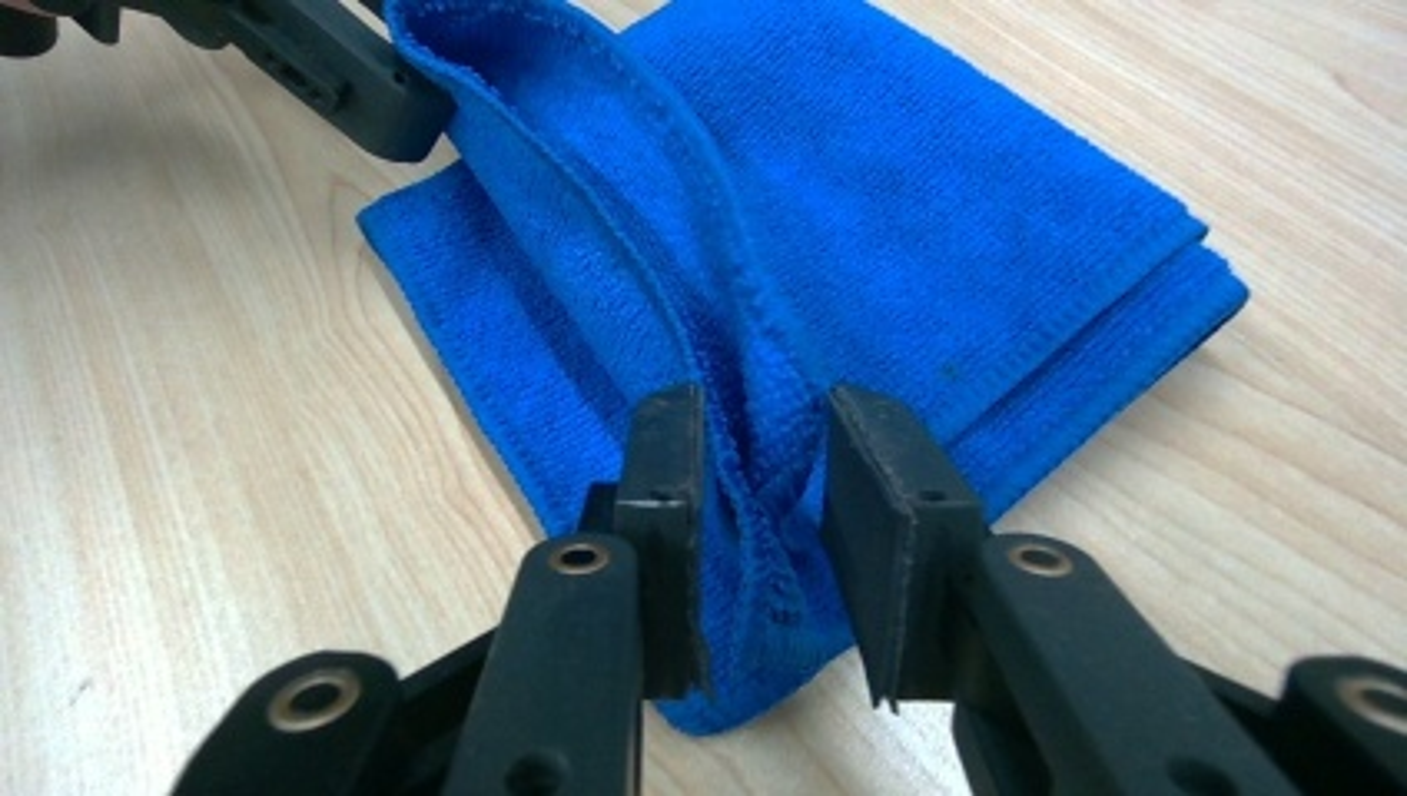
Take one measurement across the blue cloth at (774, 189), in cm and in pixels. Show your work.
Real size: about 13.5 cm
Edge pixels: (490, 435), (939, 47)
Size in the image = sqrt((939 - 490)^2 + (435 - 47)^2) = 593 px
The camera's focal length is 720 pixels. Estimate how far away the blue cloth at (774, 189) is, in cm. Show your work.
Depth = focal length * real size / size in the image = 720 * 13.5 / 593 = 16.4 cm
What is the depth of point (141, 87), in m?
0.24
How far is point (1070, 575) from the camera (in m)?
0.06
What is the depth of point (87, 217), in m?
0.21
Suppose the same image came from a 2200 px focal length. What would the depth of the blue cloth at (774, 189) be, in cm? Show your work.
Depth = focal length * real size / size in the image = 2200 * 13.5 / 593 = 50.1 cm
